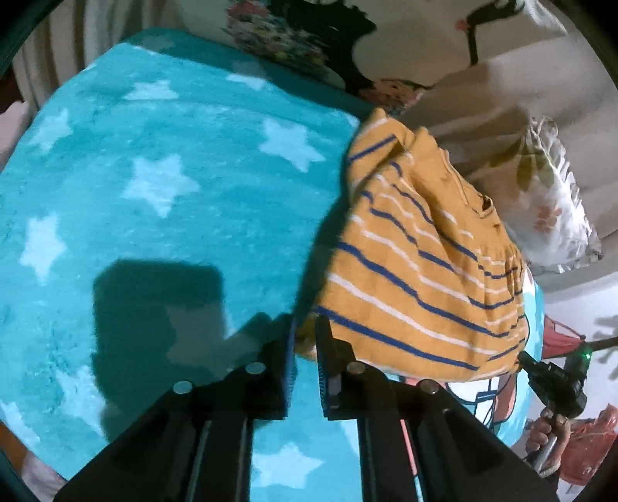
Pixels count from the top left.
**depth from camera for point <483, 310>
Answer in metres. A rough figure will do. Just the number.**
0.21

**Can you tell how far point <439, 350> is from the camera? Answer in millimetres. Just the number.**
175

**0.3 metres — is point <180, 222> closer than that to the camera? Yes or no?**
Yes

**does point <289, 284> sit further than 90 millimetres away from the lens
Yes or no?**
Yes

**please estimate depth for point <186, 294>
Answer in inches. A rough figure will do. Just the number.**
5

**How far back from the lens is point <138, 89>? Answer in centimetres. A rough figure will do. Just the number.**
14

